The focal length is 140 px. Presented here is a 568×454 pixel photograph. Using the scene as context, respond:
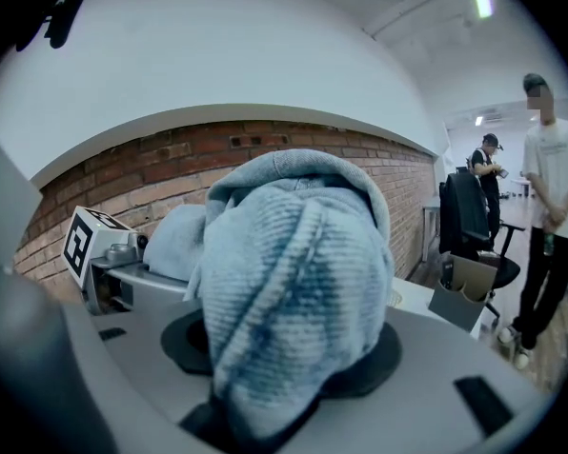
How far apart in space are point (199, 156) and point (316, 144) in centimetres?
47.6

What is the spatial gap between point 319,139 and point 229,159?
1.351 ft

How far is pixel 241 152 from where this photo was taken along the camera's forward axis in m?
0.450

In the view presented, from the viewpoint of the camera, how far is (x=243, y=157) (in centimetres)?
45.5

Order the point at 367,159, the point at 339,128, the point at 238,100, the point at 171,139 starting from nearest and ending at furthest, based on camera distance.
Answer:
the point at 238,100
the point at 171,139
the point at 339,128
the point at 367,159

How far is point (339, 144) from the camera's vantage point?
2.078 feet

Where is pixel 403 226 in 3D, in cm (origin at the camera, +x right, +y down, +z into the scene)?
(103.8, -0.4, 103.7)

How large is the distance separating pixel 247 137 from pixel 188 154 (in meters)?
0.208

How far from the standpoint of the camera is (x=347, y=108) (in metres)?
0.470

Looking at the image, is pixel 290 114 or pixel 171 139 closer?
pixel 171 139

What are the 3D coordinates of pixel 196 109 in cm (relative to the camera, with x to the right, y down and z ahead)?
(-22.9, -30.5, 27.7)

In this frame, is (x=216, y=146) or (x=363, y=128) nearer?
(x=216, y=146)

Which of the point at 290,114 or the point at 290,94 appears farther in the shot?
the point at 290,114

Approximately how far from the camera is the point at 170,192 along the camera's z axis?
1.210ft

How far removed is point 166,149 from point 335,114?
0.610 m

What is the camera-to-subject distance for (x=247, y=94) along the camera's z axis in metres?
0.309

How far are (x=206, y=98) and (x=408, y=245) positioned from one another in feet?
5.689

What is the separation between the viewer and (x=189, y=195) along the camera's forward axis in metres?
0.396

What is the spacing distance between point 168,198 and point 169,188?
0.030 meters

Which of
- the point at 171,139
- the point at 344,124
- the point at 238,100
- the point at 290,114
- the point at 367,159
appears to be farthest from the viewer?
the point at 367,159

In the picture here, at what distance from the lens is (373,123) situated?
0.552 meters

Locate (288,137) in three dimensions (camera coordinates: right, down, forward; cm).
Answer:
(1.7, -35.7, 51.6)

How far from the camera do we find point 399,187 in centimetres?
95.8
